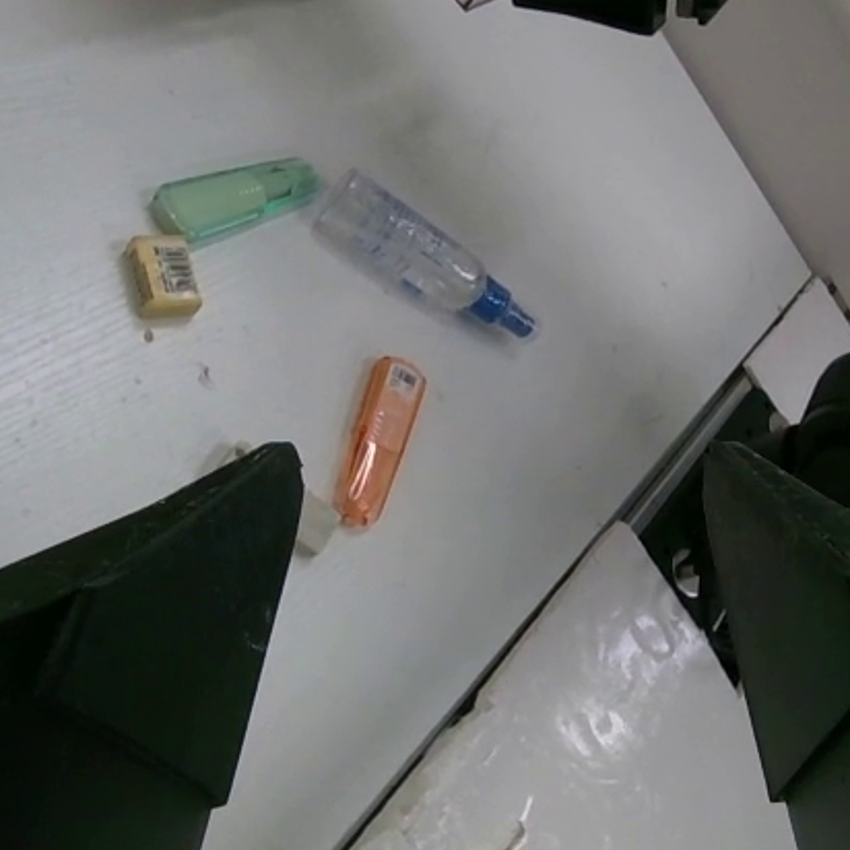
[request] Numbering the items starting from the image's left edge, which gets number 1, the yellowish eraser or the orange tube at 380,440?
[reply] the yellowish eraser
[request] Turn the picture a quarter turn clockwise: would the orange tube at 380,440 be below or above the green capped tube at 236,201?
[reply] below
[request] If a banner gradually covered the image from the top down, which of the orange tube at 380,440 or the yellowish eraser would be hidden first?
[reply] the yellowish eraser
[request] Were the yellowish eraser dragged directly toward the gripper, would it drift left or right in this view?
[reply] right
